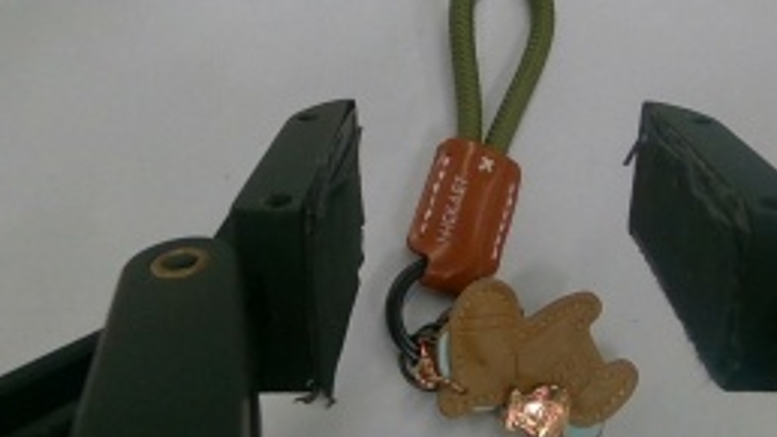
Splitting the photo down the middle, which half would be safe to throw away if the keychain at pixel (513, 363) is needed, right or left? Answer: left
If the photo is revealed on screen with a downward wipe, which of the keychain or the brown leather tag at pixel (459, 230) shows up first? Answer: the brown leather tag
